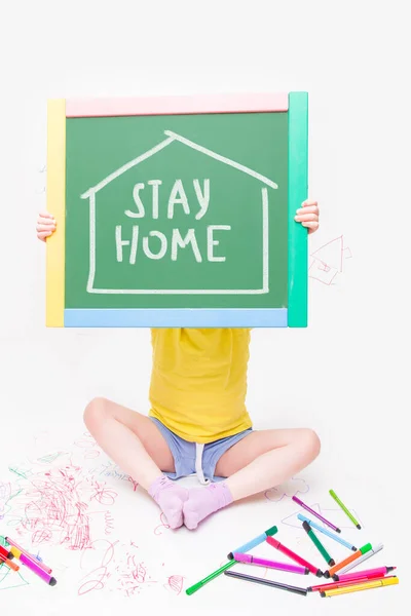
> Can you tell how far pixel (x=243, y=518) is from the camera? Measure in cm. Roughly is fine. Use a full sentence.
The camera is separated from pixel (x=243, y=518) by 167cm.
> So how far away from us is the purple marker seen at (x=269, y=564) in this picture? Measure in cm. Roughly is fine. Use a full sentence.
The distance from the camera to the purple marker seen at (x=269, y=564) is 151cm.
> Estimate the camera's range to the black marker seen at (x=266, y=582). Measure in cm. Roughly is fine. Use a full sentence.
The distance from the camera to the black marker seen at (x=266, y=582) is 147cm.
